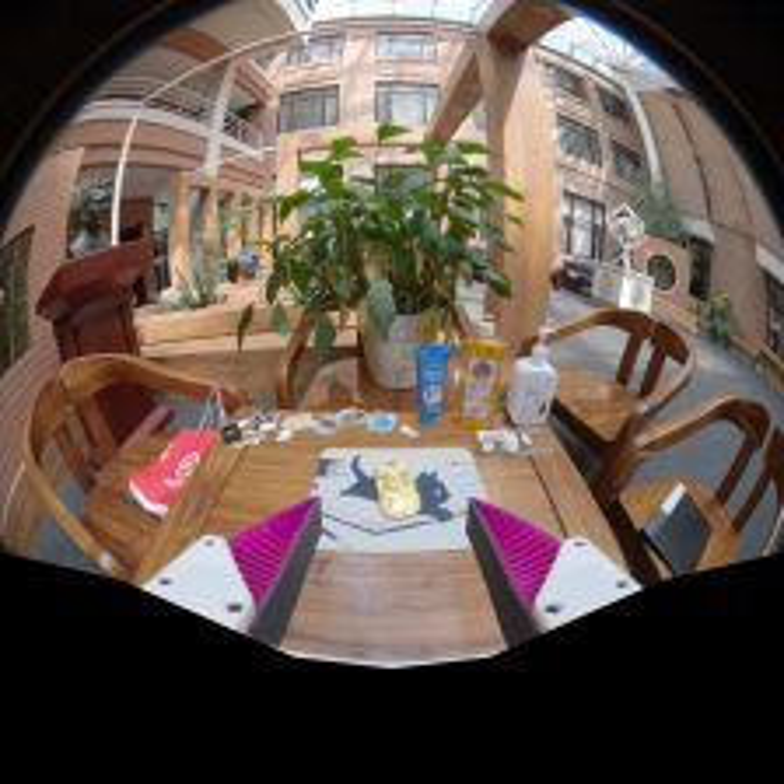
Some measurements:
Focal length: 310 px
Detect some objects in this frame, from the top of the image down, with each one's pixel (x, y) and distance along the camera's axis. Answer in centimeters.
- green potted plant: [393, 253]; 95.1 cm
- wooden chair: [292, 355]; 93.8 cm
- blue tube: [432, 362]; 54.0 cm
- orange liquid bottle: [481, 376]; 53.2 cm
- white pump bottle: [533, 383]; 53.6 cm
- wooden chair: [596, 407]; 95.1 cm
- small sticker: [379, 421]; 60.7 cm
- small sticker: [302, 421]; 60.2 cm
- small sticker: [327, 425]; 59.4 cm
- red bag: [155, 488]; 52.4 cm

